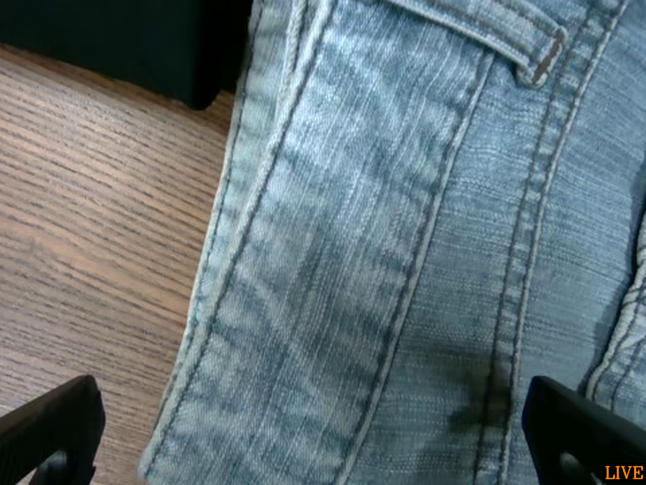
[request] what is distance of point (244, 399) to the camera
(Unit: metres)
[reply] Approx. 0.131 m.
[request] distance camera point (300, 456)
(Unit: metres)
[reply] Approx. 0.134 m.
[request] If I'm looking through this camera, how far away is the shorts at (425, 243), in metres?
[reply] Approx. 0.137 m.
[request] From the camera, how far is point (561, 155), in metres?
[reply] Approx. 0.146 m.
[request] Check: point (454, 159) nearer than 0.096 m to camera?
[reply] Nope.
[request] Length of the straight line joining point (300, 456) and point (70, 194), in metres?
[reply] Approx. 0.107 m.
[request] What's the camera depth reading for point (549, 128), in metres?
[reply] Approx. 0.145 m.
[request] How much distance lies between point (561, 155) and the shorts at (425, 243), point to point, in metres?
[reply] Approx. 0.057 m.
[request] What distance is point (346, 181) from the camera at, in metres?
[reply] Approx. 0.131 m.
